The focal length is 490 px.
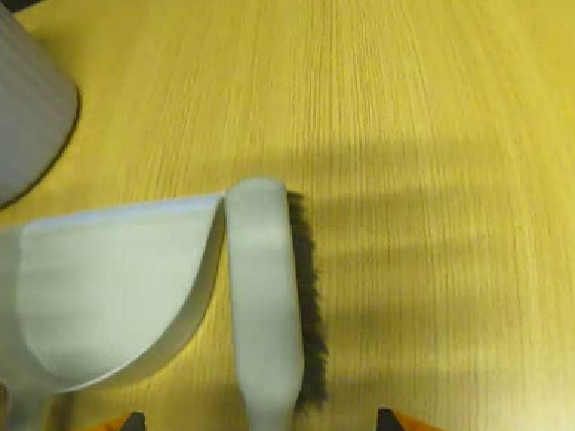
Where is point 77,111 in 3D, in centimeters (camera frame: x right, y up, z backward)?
(-19.5, 11.5, -40.7)

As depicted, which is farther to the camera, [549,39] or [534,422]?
[549,39]

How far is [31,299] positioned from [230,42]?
0.300 metres

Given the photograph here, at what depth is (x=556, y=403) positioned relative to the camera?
208 millimetres

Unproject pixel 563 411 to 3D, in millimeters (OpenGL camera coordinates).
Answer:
(154, -115, -205)

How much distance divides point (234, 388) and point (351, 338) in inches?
2.95

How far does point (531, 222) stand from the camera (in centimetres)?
26.1

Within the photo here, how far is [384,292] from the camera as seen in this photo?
0.265m

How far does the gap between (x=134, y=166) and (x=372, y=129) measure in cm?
18.3

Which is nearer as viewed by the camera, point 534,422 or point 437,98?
point 534,422

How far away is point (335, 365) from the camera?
9.90 inches

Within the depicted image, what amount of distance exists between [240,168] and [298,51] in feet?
0.441

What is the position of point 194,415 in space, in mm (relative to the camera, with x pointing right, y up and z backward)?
(-53, -133, -251)

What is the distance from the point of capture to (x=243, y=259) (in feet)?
0.780

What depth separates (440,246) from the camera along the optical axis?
26.9 centimetres

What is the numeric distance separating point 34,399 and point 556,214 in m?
0.349

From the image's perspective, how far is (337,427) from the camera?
0.234 m

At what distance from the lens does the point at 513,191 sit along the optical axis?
27.4 centimetres

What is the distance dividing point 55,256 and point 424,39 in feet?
1.148

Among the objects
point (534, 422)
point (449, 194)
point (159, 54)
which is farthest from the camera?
point (159, 54)

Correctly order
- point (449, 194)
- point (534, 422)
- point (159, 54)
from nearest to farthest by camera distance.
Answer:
point (534, 422) < point (449, 194) < point (159, 54)

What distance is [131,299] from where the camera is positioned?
295 mm

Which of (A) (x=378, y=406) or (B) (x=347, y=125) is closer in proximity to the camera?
(A) (x=378, y=406)
